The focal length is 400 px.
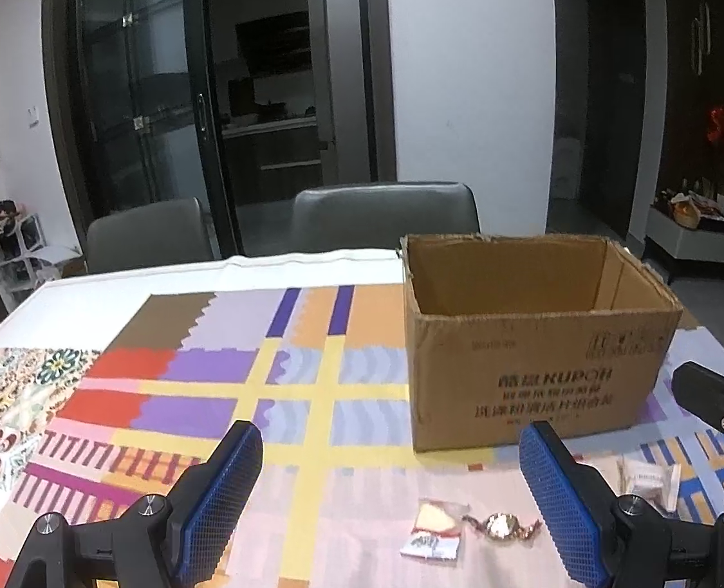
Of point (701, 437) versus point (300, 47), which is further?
point (300, 47)

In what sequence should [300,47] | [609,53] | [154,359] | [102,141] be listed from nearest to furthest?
[154,359] → [102,141] → [609,53] → [300,47]

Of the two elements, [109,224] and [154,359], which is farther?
[109,224]

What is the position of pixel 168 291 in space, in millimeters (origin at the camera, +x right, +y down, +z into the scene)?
(-367, -9, 689)

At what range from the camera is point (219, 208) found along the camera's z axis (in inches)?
63.65

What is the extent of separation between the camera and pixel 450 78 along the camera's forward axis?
120.9 centimetres

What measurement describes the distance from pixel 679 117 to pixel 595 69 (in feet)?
3.872

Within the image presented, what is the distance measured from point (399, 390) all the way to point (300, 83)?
3.492 m

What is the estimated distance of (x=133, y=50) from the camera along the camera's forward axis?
1276 millimetres

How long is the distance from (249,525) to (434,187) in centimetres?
66.5

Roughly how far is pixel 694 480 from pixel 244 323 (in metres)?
0.602

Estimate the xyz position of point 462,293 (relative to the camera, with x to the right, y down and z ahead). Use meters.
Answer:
(0.107, -0.001, 0.413)

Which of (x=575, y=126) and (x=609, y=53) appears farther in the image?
(x=575, y=126)

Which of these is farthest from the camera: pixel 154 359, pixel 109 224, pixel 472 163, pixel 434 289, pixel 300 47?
pixel 300 47

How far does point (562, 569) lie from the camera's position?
0.219 m

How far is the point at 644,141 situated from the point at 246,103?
10.990 ft

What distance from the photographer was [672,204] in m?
1.771

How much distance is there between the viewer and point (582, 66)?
2.695 m

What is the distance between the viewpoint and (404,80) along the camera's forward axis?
1230 mm

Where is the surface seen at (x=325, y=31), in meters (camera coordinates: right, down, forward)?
(-0.168, -1.076, 1.358)

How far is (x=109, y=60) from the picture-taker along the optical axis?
1.291 meters

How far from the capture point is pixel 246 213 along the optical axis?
3.369 meters

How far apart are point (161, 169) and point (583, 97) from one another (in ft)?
10.997
